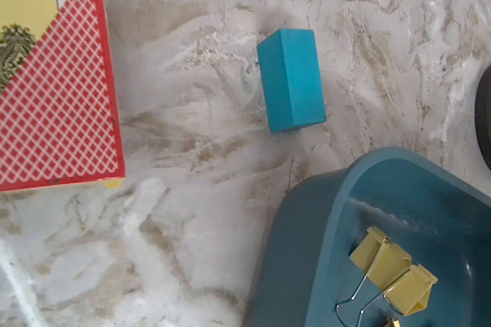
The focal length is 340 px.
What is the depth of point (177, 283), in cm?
18.2
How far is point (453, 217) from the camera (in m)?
0.250
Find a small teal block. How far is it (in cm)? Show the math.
Pixel: (287, 52)
Edges: (262, 83), (319, 74)
Span in the image = sqrt((319 - 262)^2 + (83 - 74)^2) = 58 px
True span ≈ 3.4 cm
Depth = focal length * true span / span in the image = 340 * 3.4 / 58 = 19.9 cm
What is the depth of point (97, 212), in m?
0.164
